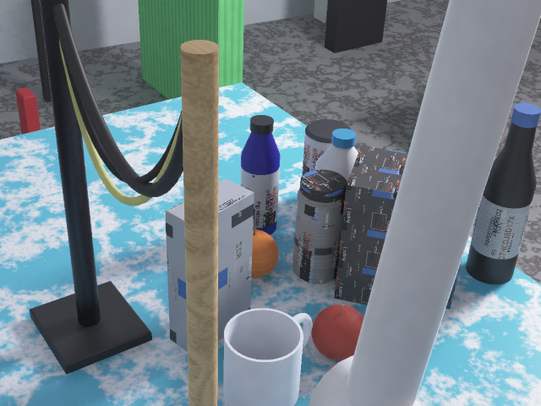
**Question:** Quick check: how far is the spot at pixel (84,310) from the bottle @ (505,202)? Answer in a sentence.
**Answer:** From the spot at pixel (84,310) to the bottle @ (505,202) it is 501mm.

**Question:** What's the depth of the box @ (367,220) in this frame? Tell me briefly.
**Answer:** The box @ (367,220) is at a depth of 890mm.

**Question:** Depth ordering question: the spot at pixel (334,282) in front of the spot at pixel (21,178) relative to the camera? Answer yes or no.
**Answer:** yes

**Question:** What distance separates the jar @ (319,226) from the camera? Tell me briefly.
**Answer:** Looking through the camera, the jar @ (319,226) is about 930mm away.

**Question:** What depth does the camera see the bottle @ (505,202) at? Tell me briefly.
**Answer:** The camera's distance to the bottle @ (505,202) comes out to 932mm.

**Question:** Tell which is farther away: the spot at pixel (359,356) or the spot at pixel (307,190). Answer in a sentence.
**Answer:** Checking the spot at pixel (359,356) against the spot at pixel (307,190), the farther from the camera turns out to be the spot at pixel (307,190).

**Question:** Which is farther from the spot the photo was taken from, the spot at pixel (356,112) or the spot at pixel (84,310)? Answer in a sentence.
**Answer:** Out of the spot at pixel (356,112) and the spot at pixel (84,310), the one further from the camera is the spot at pixel (356,112).

